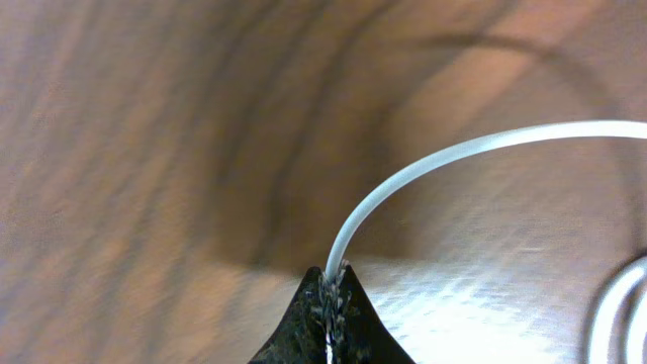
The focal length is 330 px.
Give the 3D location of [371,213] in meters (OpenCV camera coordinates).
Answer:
(0.017, 0.011, 0.107)

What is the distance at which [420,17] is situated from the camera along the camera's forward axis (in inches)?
3.90

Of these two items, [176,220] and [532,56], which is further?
[176,220]

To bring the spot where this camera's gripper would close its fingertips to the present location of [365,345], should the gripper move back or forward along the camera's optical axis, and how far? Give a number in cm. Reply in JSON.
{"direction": "back", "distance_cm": 3.4}

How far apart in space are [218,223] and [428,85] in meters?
0.084

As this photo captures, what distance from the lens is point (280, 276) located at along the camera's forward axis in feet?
0.375

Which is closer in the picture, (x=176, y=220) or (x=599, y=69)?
(x=599, y=69)

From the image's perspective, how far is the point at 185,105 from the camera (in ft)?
0.372

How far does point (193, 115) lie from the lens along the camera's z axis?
11.3cm

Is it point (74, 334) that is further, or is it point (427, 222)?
point (74, 334)

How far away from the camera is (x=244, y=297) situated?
0.117 metres

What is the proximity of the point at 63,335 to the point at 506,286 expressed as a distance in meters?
0.168

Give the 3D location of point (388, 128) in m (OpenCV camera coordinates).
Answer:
(0.022, -0.016, 0.104)

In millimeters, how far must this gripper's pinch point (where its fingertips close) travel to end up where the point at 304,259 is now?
20

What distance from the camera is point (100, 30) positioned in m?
0.115

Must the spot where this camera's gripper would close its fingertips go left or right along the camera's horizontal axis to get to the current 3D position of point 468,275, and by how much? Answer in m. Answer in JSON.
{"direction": "right", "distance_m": 0.048}

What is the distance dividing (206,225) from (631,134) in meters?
0.135

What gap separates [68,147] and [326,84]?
0.326 ft

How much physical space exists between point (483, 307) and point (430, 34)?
3.45 inches

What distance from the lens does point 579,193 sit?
0.318ft

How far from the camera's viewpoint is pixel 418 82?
10.1cm

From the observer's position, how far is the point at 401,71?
10.1cm

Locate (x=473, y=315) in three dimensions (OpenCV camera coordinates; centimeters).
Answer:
(5.0, 4.4, 10.6)

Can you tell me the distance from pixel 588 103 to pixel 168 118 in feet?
0.435

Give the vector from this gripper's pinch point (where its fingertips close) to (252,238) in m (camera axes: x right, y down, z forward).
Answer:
(-0.024, -0.015, 0.020)
